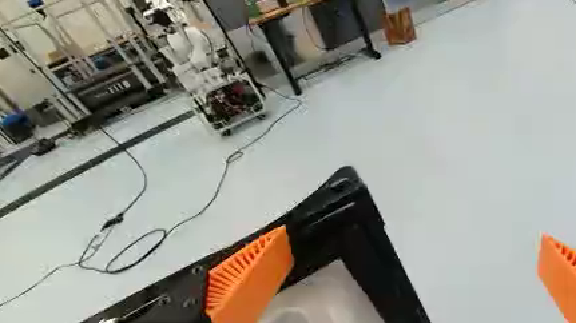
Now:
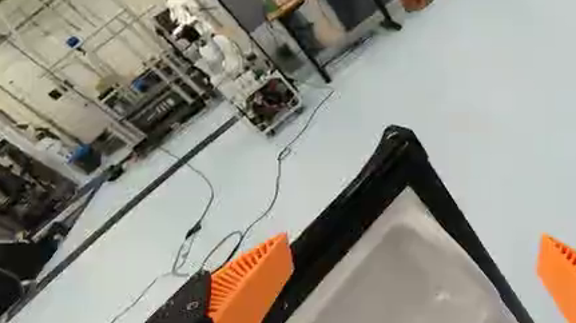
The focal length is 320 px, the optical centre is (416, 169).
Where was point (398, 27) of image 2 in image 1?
[378, 56]
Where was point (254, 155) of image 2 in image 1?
[202, 153]
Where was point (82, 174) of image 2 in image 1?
[8, 142]
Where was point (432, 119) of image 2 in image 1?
[390, 147]
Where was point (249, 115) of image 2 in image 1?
[206, 111]
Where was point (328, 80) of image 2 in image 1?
[298, 93]
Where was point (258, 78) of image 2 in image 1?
[225, 76]
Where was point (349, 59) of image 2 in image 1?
[324, 77]
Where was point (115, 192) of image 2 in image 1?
[39, 168]
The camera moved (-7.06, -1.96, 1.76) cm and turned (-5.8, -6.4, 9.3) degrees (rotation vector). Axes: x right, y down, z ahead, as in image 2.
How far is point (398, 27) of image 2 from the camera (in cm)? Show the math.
Same point in image 1: (378, 56)
Lens distortion: small
Without the rotation = (378, 56) rotated by (5.8, 6.4, -9.3) degrees = (392, 25)
Shift in x = 392 - 398 = -6 px, too small to triangulate
Estimated depth ≈ 316.7 cm
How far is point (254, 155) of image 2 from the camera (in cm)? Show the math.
Same point in image 1: (202, 153)
Lens distortion: small
Without the rotation = (202, 153) rotated by (5.8, 6.4, -9.3) degrees = (247, 153)
Shift in x = 247 - 254 = -7 px, too small to triangulate
Estimated depth ≈ 271.4 cm
